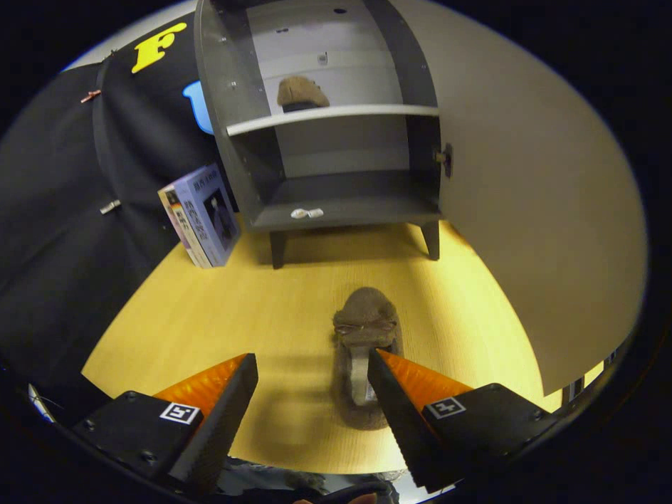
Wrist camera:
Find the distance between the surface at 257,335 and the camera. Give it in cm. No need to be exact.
35 cm.
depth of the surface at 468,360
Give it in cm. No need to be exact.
26 cm.
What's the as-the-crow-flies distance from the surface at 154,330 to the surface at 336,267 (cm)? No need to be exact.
43 cm.
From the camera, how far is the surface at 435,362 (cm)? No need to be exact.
27 cm.
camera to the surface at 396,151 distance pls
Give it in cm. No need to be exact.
56 cm.
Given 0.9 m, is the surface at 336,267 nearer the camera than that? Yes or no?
Yes.
